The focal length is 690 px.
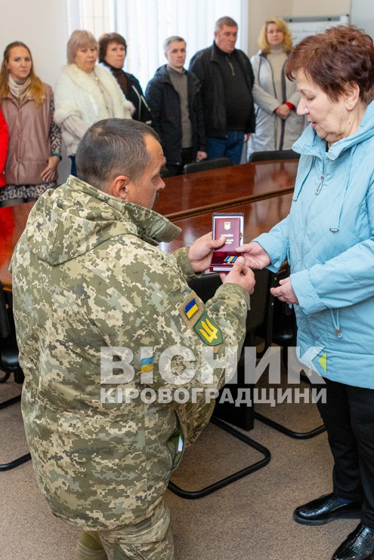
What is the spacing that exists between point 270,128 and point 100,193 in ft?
16.4

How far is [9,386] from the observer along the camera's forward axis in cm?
340

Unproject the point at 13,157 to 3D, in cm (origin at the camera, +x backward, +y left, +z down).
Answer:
(-462, 116, -82)

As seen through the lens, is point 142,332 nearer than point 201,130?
Yes

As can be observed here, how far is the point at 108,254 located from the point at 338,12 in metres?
6.38

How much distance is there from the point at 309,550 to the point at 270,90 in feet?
15.2

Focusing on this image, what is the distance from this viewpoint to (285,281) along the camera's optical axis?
6.17 feet

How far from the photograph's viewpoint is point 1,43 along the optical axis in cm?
487

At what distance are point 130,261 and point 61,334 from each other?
0.24m

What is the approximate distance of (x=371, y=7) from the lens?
664 cm

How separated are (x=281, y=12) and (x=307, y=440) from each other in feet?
18.4

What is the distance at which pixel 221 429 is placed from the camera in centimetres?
294

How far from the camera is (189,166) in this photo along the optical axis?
4.47m

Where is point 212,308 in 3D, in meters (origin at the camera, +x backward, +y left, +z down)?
(-1.70, -0.06, 0.07)

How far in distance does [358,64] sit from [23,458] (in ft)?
6.31

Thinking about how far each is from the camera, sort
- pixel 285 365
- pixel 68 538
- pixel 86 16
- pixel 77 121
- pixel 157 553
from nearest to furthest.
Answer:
pixel 157 553, pixel 68 538, pixel 285 365, pixel 77 121, pixel 86 16

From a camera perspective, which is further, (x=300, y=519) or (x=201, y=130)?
(x=201, y=130)

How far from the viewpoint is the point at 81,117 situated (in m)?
4.55

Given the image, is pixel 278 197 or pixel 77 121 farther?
pixel 77 121

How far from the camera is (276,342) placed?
9.66 ft

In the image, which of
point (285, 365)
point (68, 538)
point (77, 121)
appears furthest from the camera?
point (77, 121)

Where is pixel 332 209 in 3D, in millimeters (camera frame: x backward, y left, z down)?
(-1817, -390, -189)

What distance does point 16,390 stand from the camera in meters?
3.35
